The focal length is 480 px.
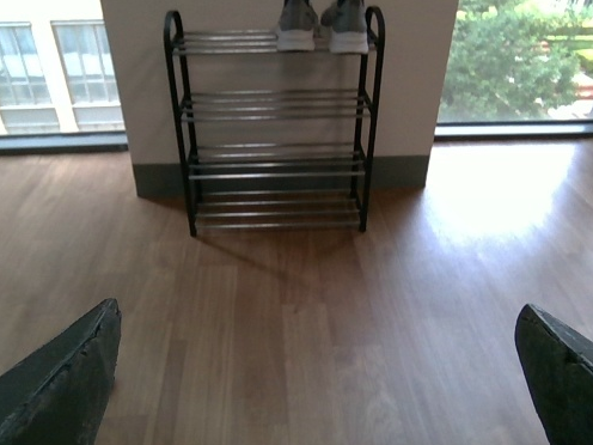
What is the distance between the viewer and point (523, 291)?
1.093m

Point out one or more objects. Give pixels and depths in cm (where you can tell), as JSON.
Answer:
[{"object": "grey sneakers", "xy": [324, 20], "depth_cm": 110.4}, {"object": "shoe rack", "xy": [274, 120]}]

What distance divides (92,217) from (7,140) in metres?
0.651

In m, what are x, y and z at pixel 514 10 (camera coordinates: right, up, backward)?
(0.738, 0.719, -1.605)

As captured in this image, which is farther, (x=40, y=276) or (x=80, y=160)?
(x=80, y=160)

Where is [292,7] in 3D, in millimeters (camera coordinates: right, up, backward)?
(-10, 498, -1087)

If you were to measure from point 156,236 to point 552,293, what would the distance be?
961 millimetres

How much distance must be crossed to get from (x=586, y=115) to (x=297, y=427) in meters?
1.695

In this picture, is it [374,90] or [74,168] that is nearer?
[374,90]

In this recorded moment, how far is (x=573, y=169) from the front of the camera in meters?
1.612

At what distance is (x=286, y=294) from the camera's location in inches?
41.55

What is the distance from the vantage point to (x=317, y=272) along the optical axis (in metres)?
1.128

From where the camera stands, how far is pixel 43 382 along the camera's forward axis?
0.071m

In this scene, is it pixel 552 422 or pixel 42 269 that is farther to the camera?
pixel 42 269

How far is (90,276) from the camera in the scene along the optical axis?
108.3cm

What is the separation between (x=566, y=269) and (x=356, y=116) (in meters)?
0.644

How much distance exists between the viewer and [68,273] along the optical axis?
1.093 metres

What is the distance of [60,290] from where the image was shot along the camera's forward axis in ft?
3.417
